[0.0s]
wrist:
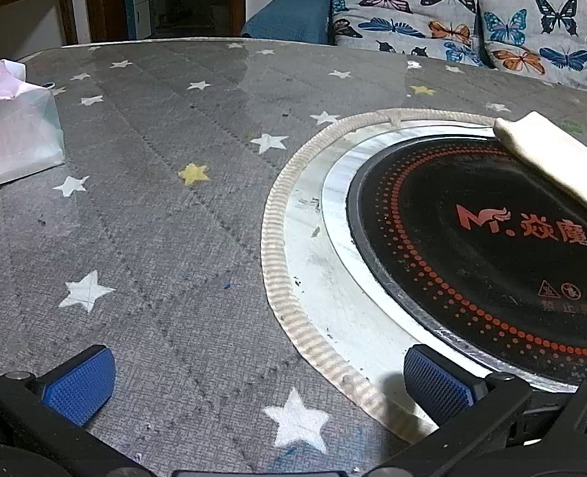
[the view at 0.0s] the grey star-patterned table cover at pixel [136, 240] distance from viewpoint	21 cm.
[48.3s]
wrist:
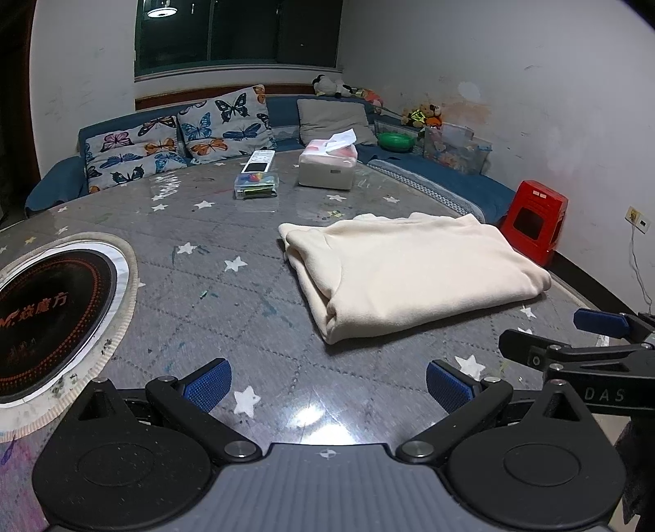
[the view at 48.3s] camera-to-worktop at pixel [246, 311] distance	24 cm.
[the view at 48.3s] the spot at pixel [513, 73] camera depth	134 cm.
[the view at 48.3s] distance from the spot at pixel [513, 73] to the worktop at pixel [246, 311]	221 cm.
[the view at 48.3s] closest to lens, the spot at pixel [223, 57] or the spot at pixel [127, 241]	The spot at pixel [127, 241].
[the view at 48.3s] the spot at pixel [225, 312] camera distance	24 cm.
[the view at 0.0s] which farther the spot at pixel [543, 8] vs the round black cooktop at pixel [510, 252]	The spot at pixel [543, 8].
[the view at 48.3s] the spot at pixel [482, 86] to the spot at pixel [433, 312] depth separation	135 cm.
